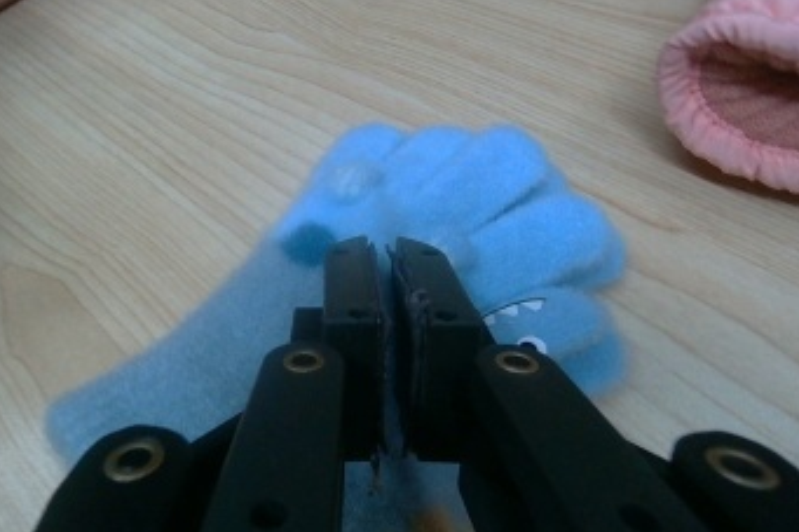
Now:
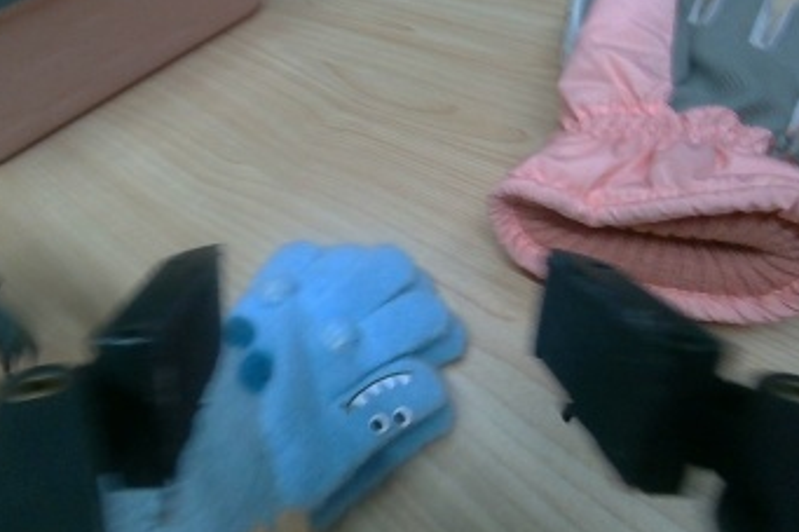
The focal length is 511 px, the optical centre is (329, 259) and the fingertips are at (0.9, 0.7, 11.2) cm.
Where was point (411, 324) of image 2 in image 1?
[553, 245]
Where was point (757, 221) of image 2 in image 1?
out of view
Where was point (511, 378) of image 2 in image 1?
[690, 312]
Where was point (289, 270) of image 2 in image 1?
[366, 157]
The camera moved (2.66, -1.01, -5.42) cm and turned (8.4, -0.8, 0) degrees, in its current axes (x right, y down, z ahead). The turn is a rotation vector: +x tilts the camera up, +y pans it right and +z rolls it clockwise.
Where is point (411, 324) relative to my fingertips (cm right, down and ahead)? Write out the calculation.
Same point in image 1: (553, 245)
Lens distortion: small
Without the rotation = (553, 245) rotated by (-8.4, 0.8, 0) degrees = (563, 320)
Shift in x = 563 − 411 = 152 px
Pixels from centre = 563 − 329 = 234 px
Depth = (focal length × move right − pixels from centre × move ahead) ÷ shift = (511 × 2.66 − 234 × (-5.42)) ÷ 152 = (1359.26 − (-1268.28)) ÷ 152 = 2627.54 ÷ 152 = 17.3 cm
Right of the camera = (x − centre x) × depth ÷ focal length = (411 − 329) × 17.3 ÷ 511 = 2.8 cm
Down from the camera = (y − centre y) × depth ÷ focal length = (324 − 259) × 17.3 ÷ 511 = 2.2 cm
Offset = (right, down, depth) − fingertips = (2.8, 2.2, 17.3) − (0.9, 0.7, 11.2) = (1.9, 1.5, 6.1) cm
Would closing now pinch that exact spot? no
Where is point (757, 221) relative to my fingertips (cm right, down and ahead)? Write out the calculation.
Same point in image 1: out of view, so can't triangulate
Depth by eye ≈ 14.4 cm
Right of the camera = (x − centre x) × depth ÷ focal length = (757 − 329) × 14.4 ÷ 511 = 12.1 cm
Down from the camera = (y − centre y) × depth ÷ focal length = (221 − 259) × 14.4 ÷ 511 = -1.1 cm
Offset = (right, down, depth) − fingertips = (12.1, -1.1, 14.4) − (0.9, 0.7, 11.2) = (11.2, -1.8, 3.2) cm
Would closing now pinch that exact spot? no
